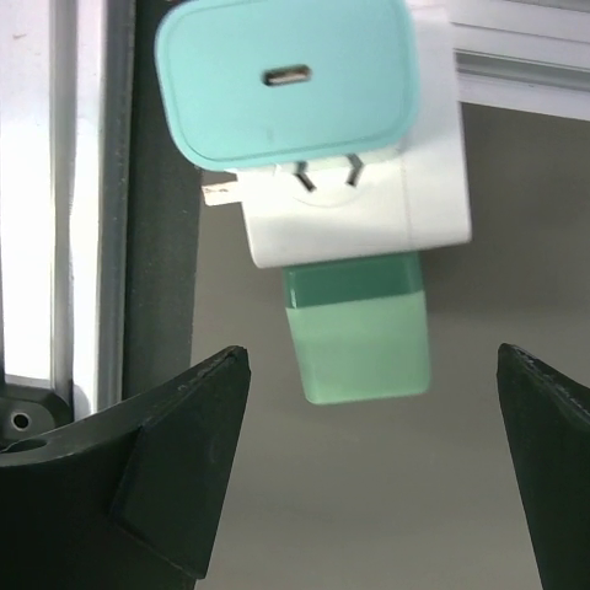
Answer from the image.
Operator: A puck slides from the aluminium rail located at (x=23, y=183) horizontally toward the left border of the image. Will it go over the image's central vertical line?
Options: no | yes
Robot: no
Operator: If you average the pixel positions of the aluminium rail located at (x=23, y=183) and the white socket block located at (x=374, y=209), is the result to the left or right of the aluminium rail located at (x=23, y=183)?
Options: right | left
Robot: right
Operator: Suppose a leash fixed at the camera lets a toy go as far as the teal plug located at (x=287, y=79) at most. Could the toy get to the white socket block located at (x=374, y=209)?
Options: yes | no
Robot: no
